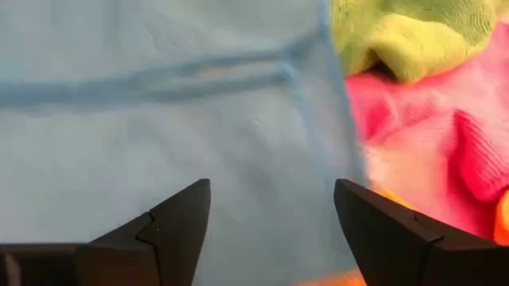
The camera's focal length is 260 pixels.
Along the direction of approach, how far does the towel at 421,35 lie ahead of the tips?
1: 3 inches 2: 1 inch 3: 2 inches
1
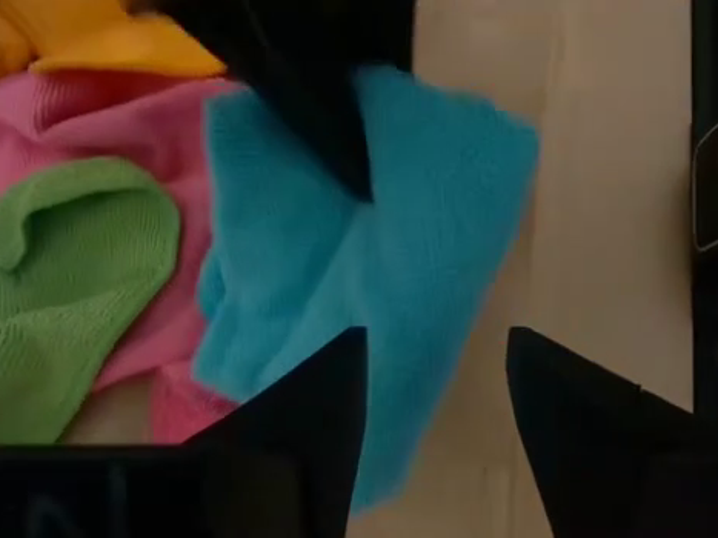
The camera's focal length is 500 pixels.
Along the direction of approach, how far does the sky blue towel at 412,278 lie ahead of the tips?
1 inch
